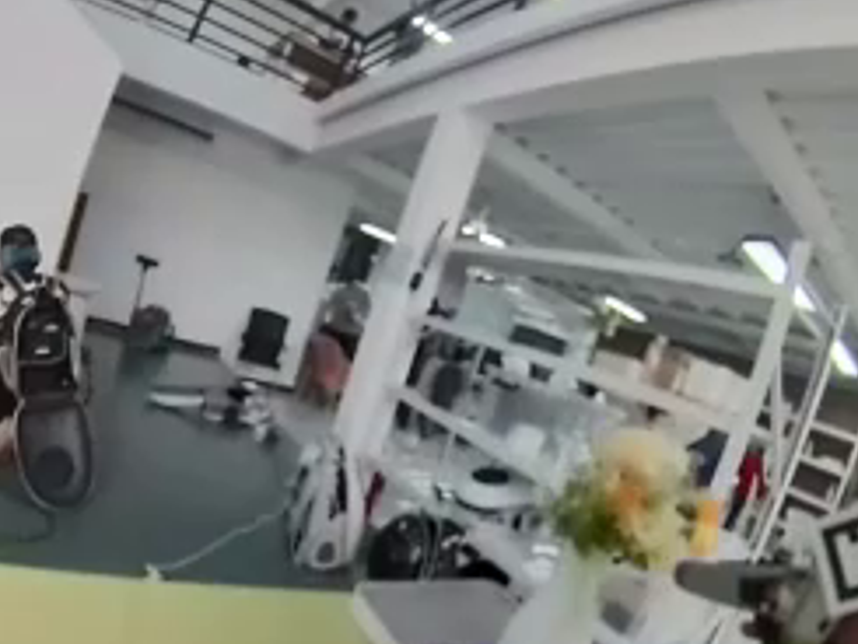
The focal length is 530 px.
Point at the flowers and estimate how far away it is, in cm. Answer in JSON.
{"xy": [632, 505], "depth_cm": 48.9}
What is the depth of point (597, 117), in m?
2.83
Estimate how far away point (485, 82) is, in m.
2.54
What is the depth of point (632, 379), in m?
1.83
